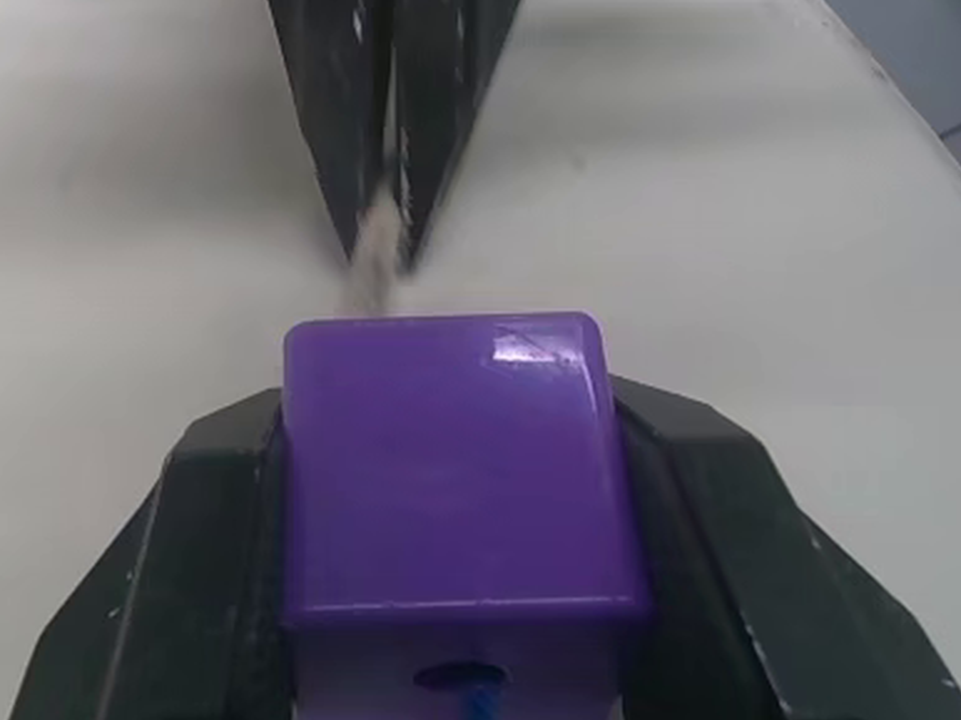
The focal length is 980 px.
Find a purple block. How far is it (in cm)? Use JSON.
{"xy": [459, 479], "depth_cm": 7.8}
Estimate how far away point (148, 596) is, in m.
0.07
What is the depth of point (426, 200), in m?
0.12
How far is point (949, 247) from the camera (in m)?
0.13
